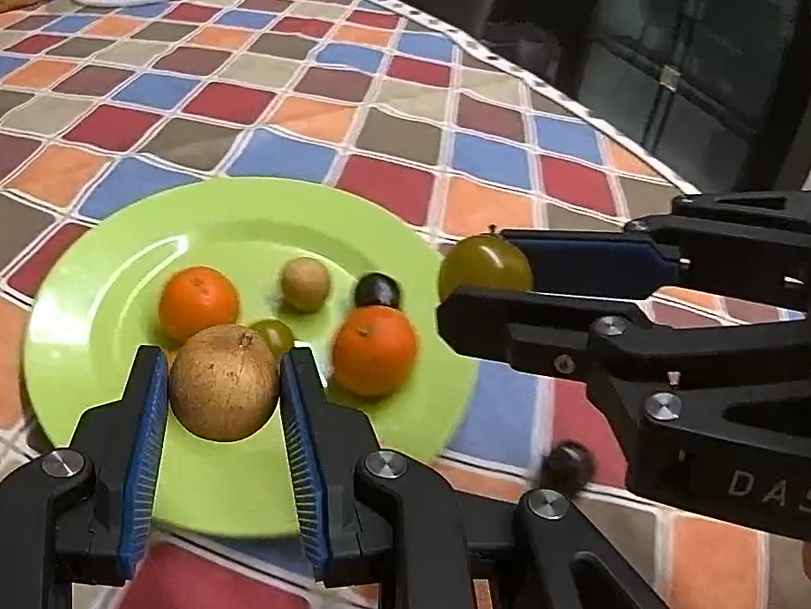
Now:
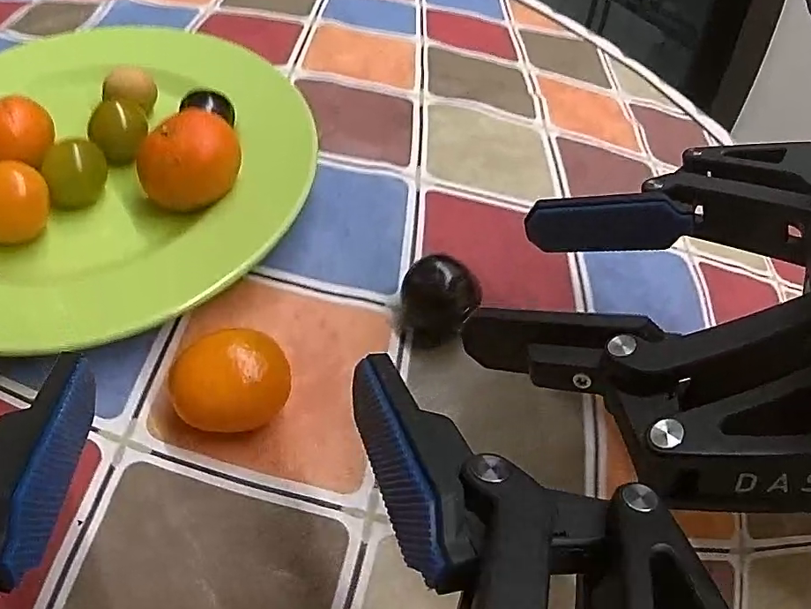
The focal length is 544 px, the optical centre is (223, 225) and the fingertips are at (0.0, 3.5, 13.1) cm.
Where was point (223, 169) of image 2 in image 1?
[407, 362]
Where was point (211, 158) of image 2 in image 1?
[399, 353]
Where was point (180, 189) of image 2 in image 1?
[372, 381]
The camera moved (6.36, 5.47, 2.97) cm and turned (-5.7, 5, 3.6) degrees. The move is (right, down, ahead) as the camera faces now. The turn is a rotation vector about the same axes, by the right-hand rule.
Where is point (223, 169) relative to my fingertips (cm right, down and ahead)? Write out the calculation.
Same point in image 1: (407, 362)
Lens distortion: too large to triangulate
Estimated depth ≈ 20.4 cm
Right of the camera = (x − centre x) × depth ÷ focal length = (223 − 223) × 20.4 ÷ 544 = 0.0 cm
Down from the camera = (y − centre y) × depth ÷ focal length = (169 − 225) × 20.4 ÷ 544 = -2.1 cm
From the fingertips = (right, down, depth) − fingertips = (0.0, -2.1, 20.4) − (0.0, 3.5, 13.1) = (0.0, -5.6, 7.3) cm
Would closing now pinch that exact spot? no
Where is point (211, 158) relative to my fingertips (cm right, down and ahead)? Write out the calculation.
Same point in image 1: (399, 353)
Lens distortion: too large to triangulate
Estimated depth ≈ 20.0 cm
Right of the camera = (x − centre x) × depth ÷ focal length = (211 − 223) × 20.0 ÷ 544 = -0.4 cm
Down from the camera = (y − centre y) × depth ÷ focal length = (158 − 225) × 20.0 ÷ 544 = -2.5 cm
From the fingertips = (right, down, depth) − fingertips = (-0.4, -2.5, 20.0) − (0.0, 3.5, 13.1) = (-0.4, -6.0, 6.9) cm
Would closing now pinch that exact spot? no
